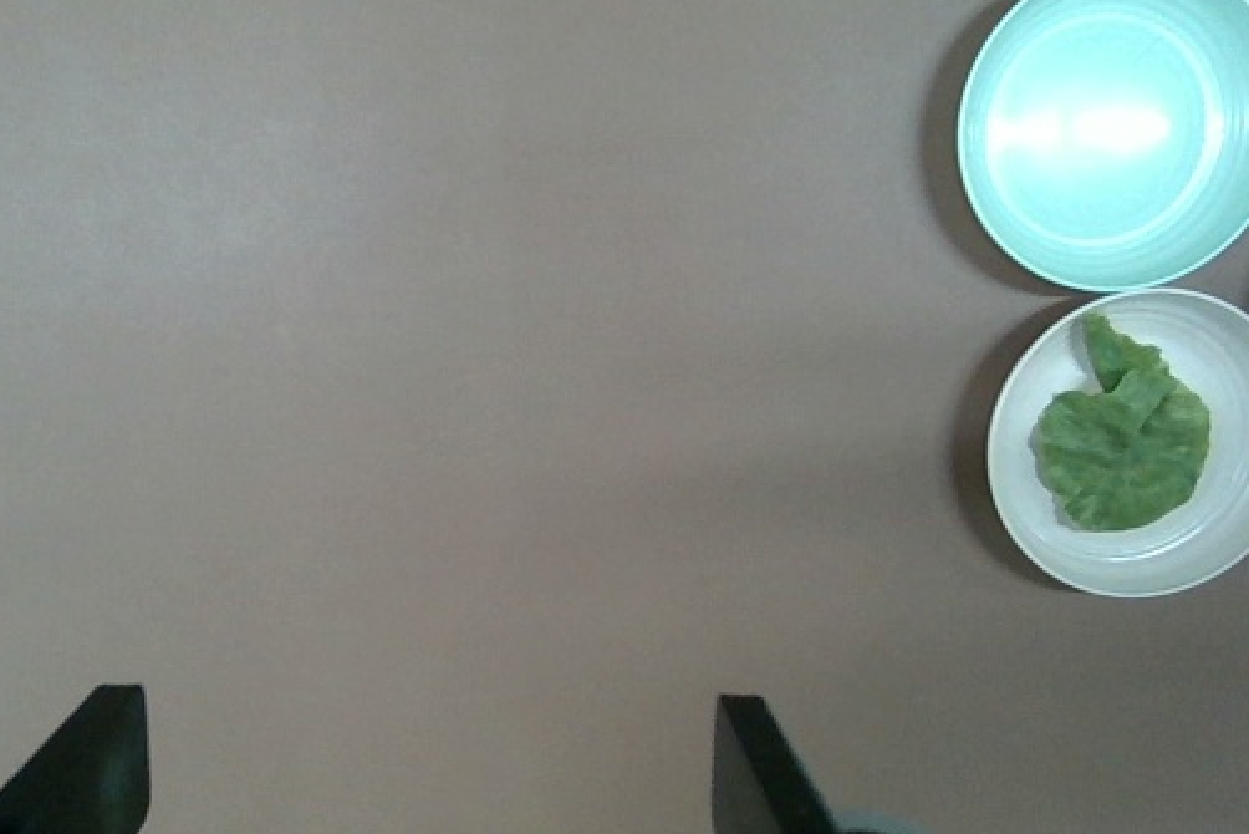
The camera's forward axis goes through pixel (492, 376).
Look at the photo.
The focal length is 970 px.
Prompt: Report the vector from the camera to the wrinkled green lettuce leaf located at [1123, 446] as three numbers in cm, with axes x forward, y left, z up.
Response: 61.3, -40.4, -4.5

